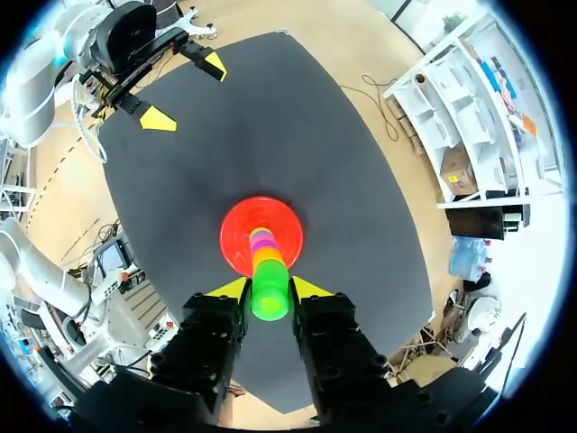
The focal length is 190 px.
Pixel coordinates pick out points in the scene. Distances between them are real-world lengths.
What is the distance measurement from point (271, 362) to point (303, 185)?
0.474 m

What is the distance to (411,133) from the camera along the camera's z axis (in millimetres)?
1185

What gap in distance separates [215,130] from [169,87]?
211mm

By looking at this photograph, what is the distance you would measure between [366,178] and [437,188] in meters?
1.478

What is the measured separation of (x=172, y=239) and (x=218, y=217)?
12.1cm

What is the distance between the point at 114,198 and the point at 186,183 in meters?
0.224

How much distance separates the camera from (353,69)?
1.188 meters

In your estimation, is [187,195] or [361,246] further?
[361,246]

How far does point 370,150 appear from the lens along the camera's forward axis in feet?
1.412

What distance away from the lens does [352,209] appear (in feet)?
1.388

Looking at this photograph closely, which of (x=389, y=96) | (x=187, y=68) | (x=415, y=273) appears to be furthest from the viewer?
(x=389, y=96)

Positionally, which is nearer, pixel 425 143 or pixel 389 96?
pixel 425 143

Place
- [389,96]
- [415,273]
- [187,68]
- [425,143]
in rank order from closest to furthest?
[187,68] → [415,273] → [425,143] → [389,96]

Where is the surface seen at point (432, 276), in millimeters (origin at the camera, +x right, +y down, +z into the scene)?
(1437, 611, 1247)

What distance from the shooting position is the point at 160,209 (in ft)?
1.229

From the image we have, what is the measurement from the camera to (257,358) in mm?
395

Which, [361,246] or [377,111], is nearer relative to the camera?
[361,246]

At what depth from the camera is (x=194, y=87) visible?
382mm

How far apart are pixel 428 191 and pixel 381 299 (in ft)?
4.421

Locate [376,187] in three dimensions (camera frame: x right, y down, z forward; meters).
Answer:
(0.249, -0.059, 0.431)

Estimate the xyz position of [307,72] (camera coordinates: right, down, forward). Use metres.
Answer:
(0.084, -0.375, 0.415)

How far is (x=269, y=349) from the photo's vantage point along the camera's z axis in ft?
1.308

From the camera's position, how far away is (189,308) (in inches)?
3.18
